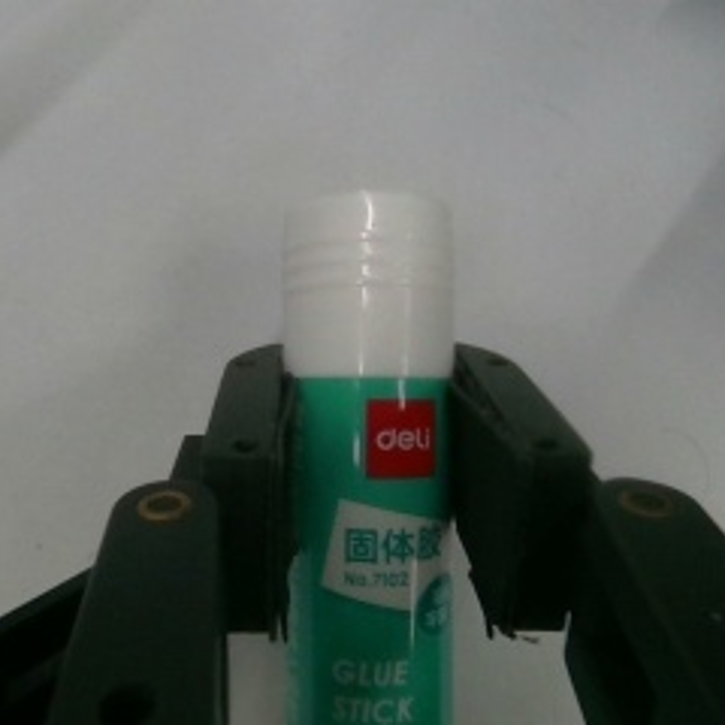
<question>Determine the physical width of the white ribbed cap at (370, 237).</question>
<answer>Around 2.3cm.</answer>
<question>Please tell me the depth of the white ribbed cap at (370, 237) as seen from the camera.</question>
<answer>Around 8.4cm.</answer>
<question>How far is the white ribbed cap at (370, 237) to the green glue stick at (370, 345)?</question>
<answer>Around 1.4cm.</answer>
